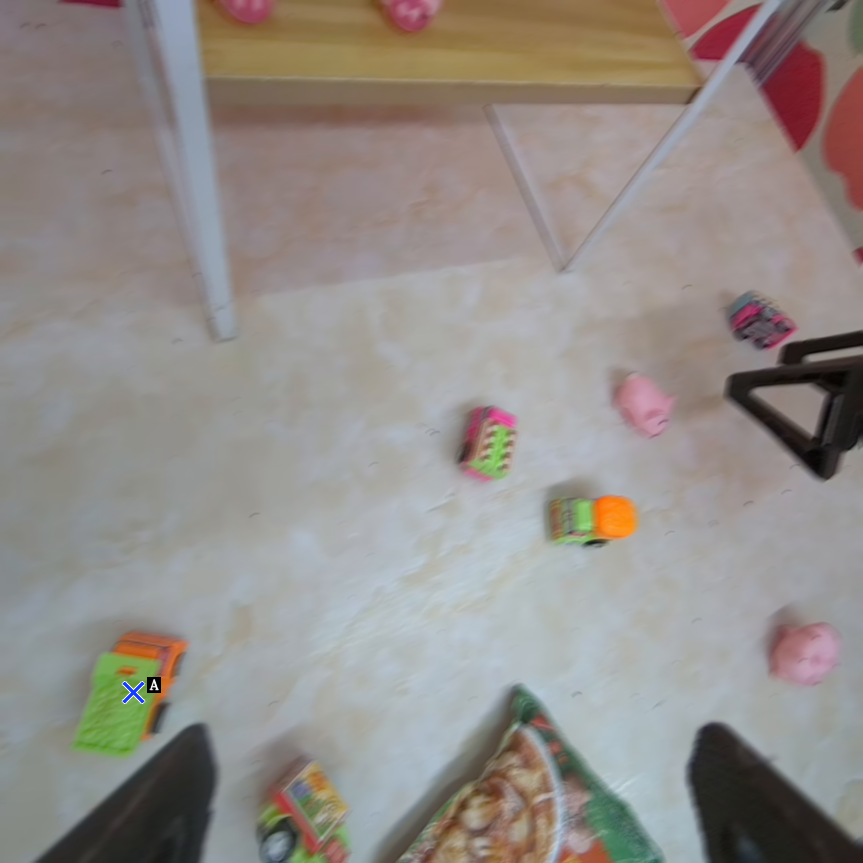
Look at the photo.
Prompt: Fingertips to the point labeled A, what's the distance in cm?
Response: ~20.8 cm

